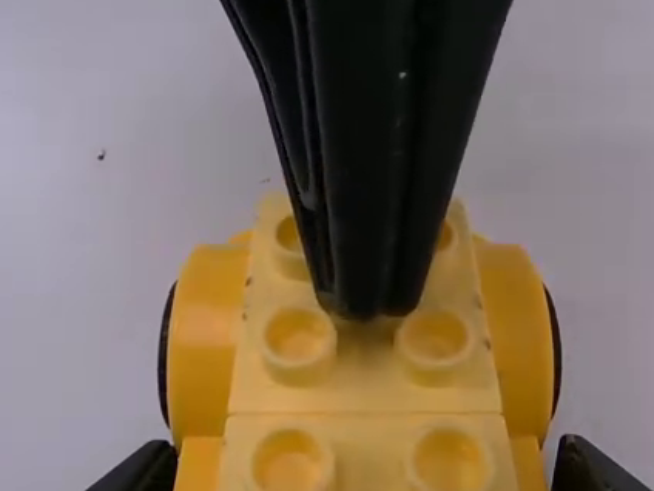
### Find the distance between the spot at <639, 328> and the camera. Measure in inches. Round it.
5 inches

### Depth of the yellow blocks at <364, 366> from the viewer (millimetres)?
70 millimetres

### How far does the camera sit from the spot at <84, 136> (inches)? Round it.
6 inches

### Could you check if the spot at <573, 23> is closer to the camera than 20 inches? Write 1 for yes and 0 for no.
1

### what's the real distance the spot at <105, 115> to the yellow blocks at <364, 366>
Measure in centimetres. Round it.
13 centimetres

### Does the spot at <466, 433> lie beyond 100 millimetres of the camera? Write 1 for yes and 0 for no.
0

